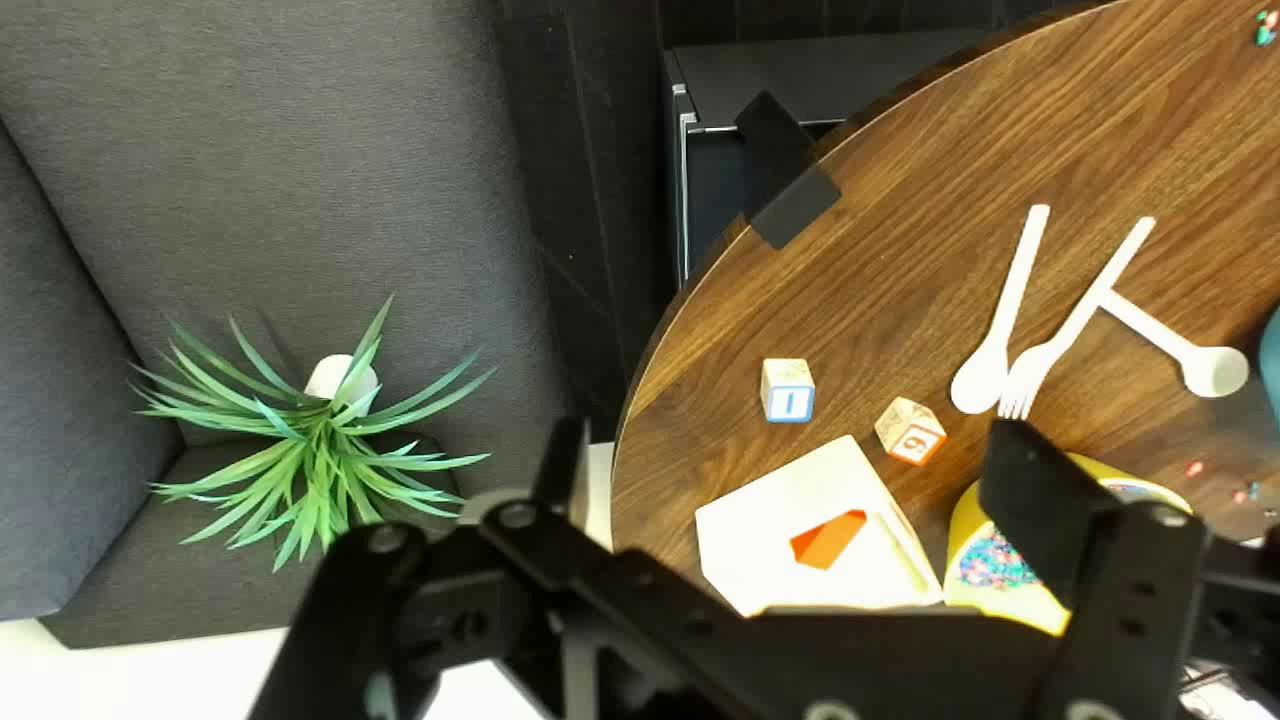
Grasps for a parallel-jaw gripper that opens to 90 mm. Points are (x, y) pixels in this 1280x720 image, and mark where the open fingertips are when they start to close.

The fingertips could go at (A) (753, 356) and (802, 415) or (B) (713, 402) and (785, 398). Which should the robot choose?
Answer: A

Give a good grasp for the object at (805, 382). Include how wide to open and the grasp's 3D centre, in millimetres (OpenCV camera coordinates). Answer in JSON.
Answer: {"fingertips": [[746, 384], [820, 382]], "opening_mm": 50, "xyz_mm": [93, 14, 494]}

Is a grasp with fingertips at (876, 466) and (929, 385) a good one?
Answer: No

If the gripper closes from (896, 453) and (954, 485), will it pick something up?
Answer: No

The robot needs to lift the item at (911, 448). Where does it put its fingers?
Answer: [[867, 442], [947, 406]]

